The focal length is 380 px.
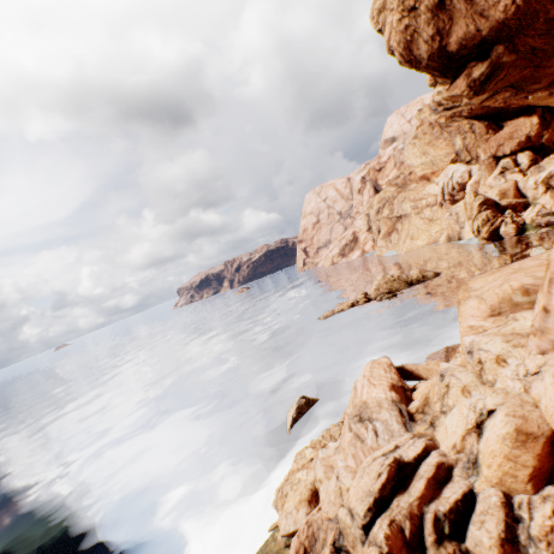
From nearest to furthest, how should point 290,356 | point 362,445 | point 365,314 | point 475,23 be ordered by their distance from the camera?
point 362,445 < point 475,23 < point 290,356 < point 365,314

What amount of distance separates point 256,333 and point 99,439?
1124 inches

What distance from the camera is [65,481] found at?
30.8 metres

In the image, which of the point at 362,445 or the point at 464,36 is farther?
the point at 464,36

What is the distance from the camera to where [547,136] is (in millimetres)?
64113

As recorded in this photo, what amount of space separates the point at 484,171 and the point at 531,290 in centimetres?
6516

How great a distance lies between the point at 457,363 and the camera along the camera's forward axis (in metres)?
12.4

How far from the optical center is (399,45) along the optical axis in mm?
37232

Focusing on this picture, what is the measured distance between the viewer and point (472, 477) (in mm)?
9017

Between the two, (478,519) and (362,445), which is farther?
(362,445)

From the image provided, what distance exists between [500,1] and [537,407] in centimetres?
3198

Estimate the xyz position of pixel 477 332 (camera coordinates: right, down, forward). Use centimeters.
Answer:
(633, 181, 1205)

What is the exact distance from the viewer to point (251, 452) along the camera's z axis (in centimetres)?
2366

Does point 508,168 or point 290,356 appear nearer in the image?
point 290,356

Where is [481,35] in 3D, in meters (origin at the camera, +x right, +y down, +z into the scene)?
(15.98, -18.65, 31.88)

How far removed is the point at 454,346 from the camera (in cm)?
2277

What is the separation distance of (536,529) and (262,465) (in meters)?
16.5

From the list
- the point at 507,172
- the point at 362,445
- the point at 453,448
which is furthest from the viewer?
the point at 507,172

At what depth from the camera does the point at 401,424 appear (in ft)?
39.0

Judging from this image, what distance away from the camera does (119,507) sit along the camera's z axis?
23.1 metres

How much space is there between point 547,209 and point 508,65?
32096 mm

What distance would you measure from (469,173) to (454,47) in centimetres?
4815

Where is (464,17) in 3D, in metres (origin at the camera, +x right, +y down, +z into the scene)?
(14.72, -20.13, 32.11)
